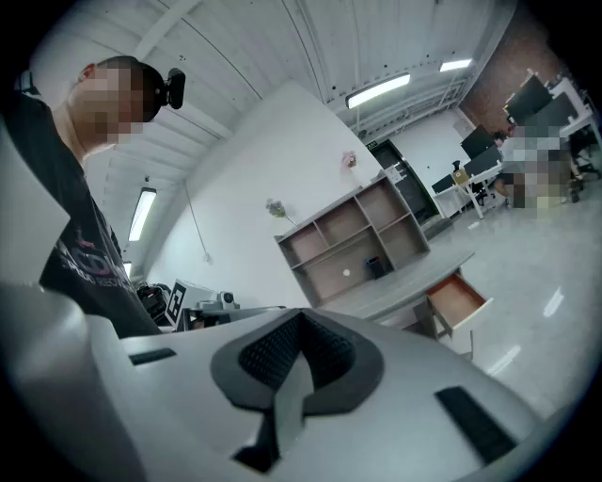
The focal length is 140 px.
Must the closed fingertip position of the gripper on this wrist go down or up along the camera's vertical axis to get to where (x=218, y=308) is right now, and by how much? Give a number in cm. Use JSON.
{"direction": "down", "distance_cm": 4.6}

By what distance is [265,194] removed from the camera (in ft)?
3.867

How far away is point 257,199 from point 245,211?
0.170 m

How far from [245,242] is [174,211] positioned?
5.101ft

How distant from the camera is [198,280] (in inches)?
61.89

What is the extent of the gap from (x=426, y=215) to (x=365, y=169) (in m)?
3.166

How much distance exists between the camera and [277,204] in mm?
997

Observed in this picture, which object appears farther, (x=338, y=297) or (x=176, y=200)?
(x=176, y=200)

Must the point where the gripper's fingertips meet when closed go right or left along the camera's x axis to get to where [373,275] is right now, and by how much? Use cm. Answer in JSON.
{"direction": "right", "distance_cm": 47.2}

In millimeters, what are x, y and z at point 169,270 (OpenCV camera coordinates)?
(-2168, 537, 1871)

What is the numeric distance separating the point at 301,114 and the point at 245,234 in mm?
1225

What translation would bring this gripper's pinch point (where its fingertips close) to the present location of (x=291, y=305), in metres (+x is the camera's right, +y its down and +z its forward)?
(-0.064, 0.511, 1.031)

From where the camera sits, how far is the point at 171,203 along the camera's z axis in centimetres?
179.3

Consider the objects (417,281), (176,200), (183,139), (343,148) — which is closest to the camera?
(417,281)

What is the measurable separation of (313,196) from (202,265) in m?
1.500

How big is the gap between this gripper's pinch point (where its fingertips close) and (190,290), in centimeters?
15.1

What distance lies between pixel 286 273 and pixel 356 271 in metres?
0.548

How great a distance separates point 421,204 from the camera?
2.772m

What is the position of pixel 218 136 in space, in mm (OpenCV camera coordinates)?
(-979, -1242, 1374)

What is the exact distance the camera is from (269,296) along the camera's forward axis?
120.8 cm

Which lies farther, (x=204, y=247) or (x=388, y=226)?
(x=204, y=247)

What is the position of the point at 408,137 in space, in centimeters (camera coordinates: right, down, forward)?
(279.4, -257.8, 266.8)

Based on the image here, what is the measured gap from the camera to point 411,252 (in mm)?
809

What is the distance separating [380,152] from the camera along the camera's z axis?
3.032 m

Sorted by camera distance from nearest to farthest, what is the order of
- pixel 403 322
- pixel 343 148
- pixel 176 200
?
1. pixel 403 322
2. pixel 343 148
3. pixel 176 200

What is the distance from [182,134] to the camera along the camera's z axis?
3.593 feet

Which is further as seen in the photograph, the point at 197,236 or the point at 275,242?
the point at 197,236
